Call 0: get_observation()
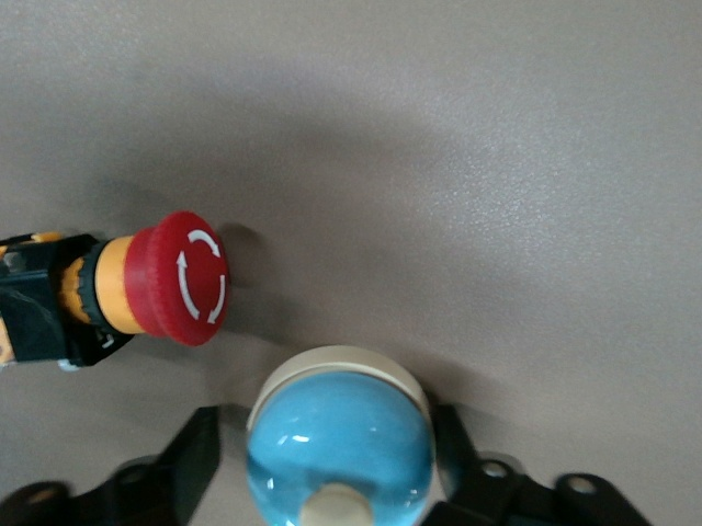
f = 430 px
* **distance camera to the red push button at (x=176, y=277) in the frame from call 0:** 11.1 centimetres
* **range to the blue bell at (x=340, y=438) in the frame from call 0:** 11.8 centimetres
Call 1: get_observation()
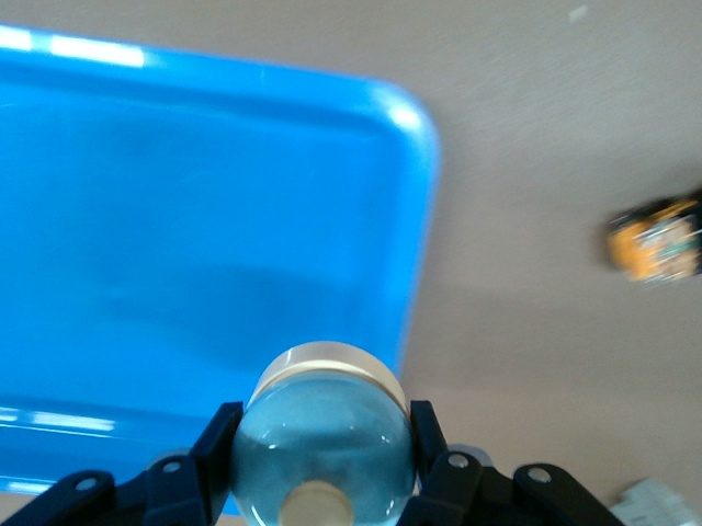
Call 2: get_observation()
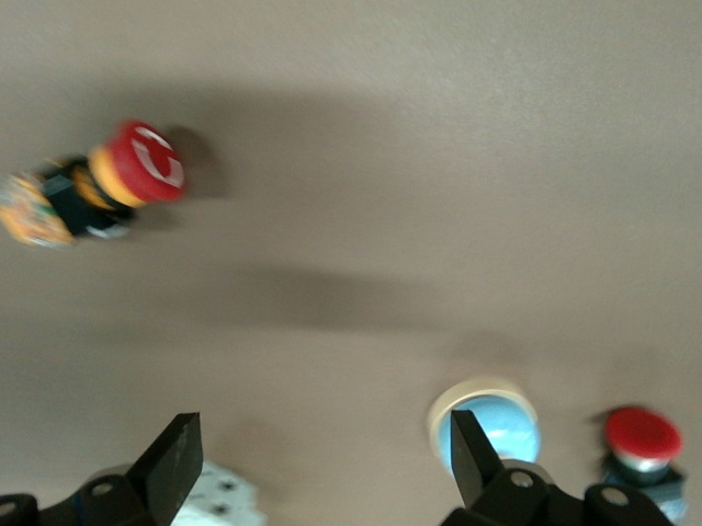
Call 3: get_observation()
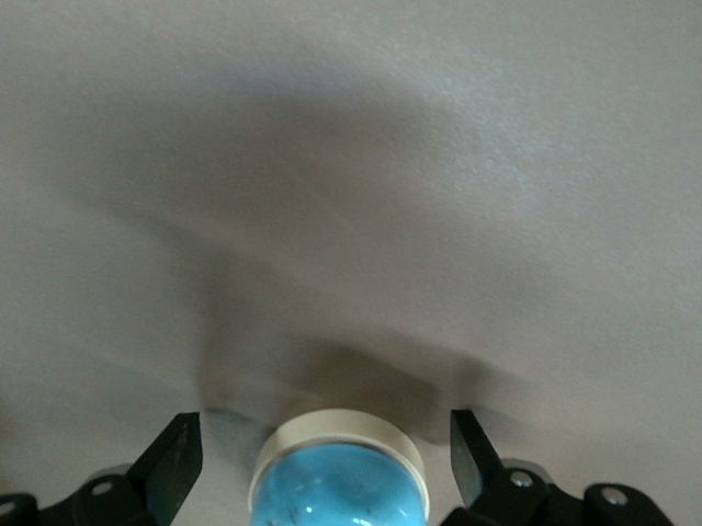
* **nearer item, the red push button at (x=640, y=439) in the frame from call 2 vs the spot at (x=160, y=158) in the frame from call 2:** the spot at (x=160, y=158) in the frame from call 2
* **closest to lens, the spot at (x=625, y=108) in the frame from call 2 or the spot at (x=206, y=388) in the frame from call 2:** the spot at (x=625, y=108) in the frame from call 2
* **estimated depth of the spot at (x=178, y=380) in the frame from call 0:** 15.0 centimetres
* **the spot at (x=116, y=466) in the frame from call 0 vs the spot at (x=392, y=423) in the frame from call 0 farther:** the spot at (x=116, y=466) in the frame from call 0
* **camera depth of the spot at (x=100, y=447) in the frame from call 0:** 15.7 centimetres
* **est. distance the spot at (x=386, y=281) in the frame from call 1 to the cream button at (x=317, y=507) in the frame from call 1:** 11.9 centimetres
